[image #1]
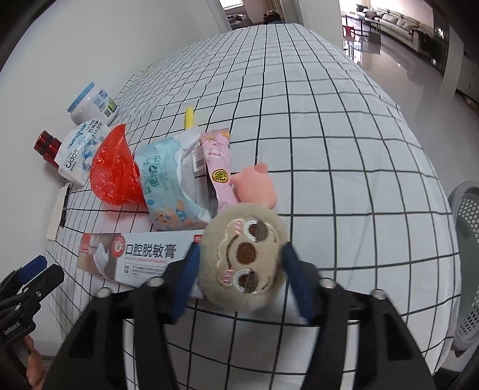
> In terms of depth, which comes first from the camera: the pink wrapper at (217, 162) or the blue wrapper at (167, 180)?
blue wrapper
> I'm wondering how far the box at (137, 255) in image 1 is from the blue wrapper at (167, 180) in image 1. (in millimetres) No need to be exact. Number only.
76
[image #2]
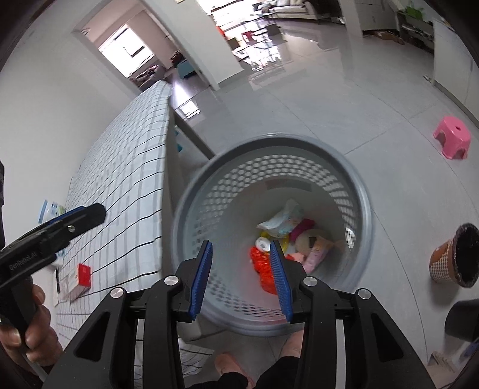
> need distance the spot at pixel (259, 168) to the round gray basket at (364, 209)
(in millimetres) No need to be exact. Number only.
191
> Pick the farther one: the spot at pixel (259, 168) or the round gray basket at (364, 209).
spot at pixel (259, 168)
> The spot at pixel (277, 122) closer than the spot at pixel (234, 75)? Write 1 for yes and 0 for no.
1
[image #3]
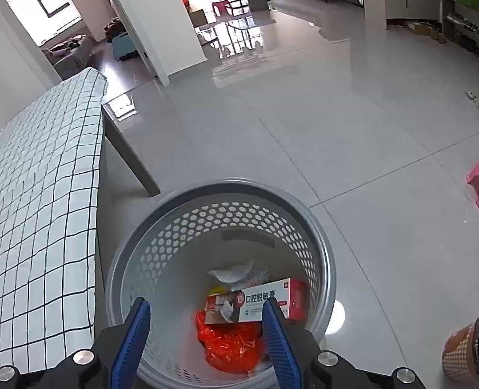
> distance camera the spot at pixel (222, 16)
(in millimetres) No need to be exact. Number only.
3510
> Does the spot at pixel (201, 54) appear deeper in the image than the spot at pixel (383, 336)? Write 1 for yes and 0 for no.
1
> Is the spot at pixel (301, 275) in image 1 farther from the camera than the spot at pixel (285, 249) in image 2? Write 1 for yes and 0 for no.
0
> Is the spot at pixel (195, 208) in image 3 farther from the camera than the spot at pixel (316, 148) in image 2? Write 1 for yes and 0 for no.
1
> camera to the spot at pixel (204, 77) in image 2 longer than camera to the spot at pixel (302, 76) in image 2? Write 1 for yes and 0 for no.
1
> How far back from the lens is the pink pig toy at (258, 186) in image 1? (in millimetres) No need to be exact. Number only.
154
